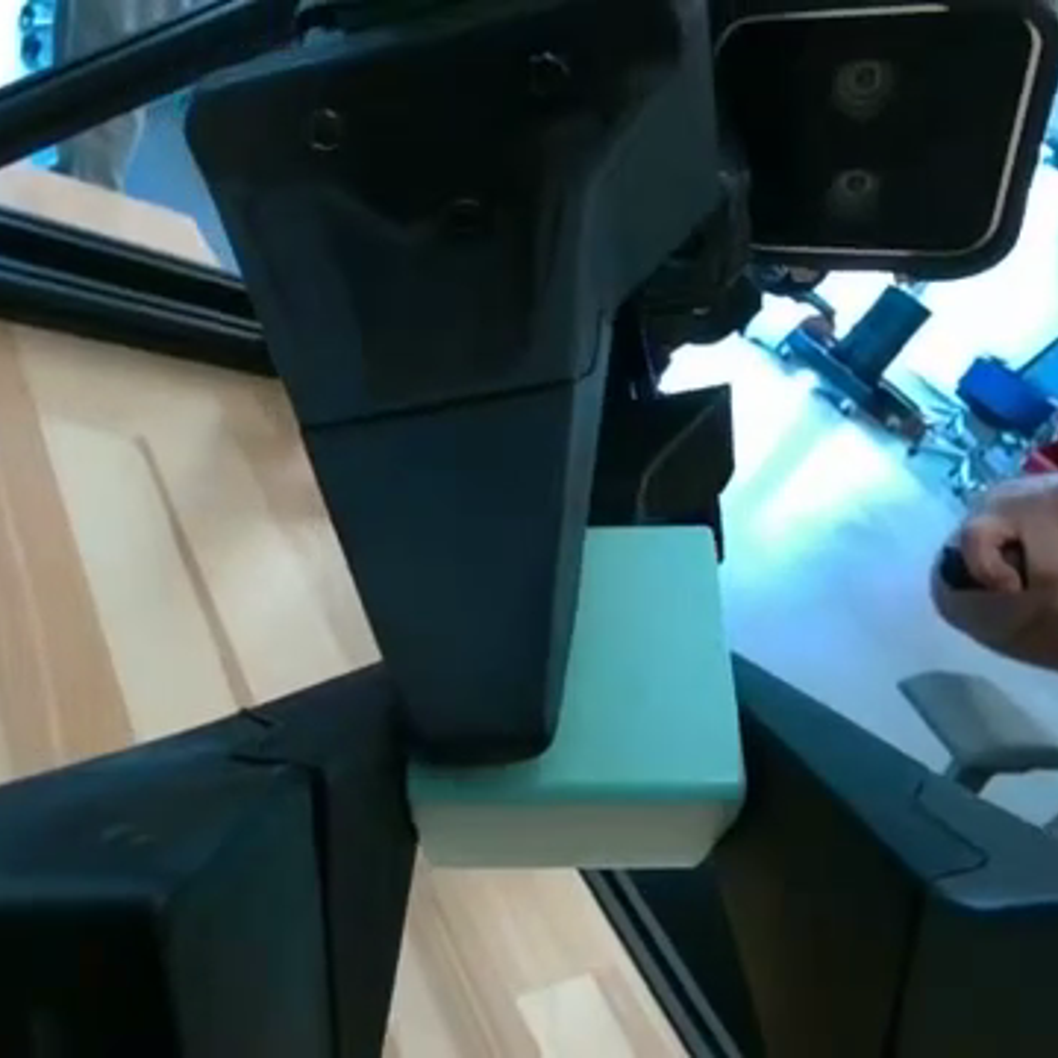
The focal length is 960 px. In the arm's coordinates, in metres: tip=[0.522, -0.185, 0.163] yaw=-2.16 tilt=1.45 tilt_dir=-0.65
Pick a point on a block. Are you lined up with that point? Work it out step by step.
Block: pixel (609, 706)
Spot straight below the gripper: (552, 705)
Gap right in the image ~ -0.002 m
Gap up in the image ~ -0.015 m
Image right, in the arm's axes = (cos(yaw), sin(yaw)) = (cos(-2.16), sin(-2.16)) = (-0.556, -0.831)
Image up, in the arm's axes = (-sin(yaw), cos(yaw)) = (0.831, -0.556)
Move = gap right * image right + gap up * image up = -0.002 * (-0.556, -0.831) + (-0.015) * (0.831, -0.556) = (-0.011, 0.010) m
New position = tip + move = (0.522, -0.185) + (-0.011, 0.010) = (0.511, -0.175) m
Length of the move = sqrt((-0.011)**2 + 0.010**2) = 0.015 m
Lined up (within 0.02 m)? 0.015 < 0.02, so yes
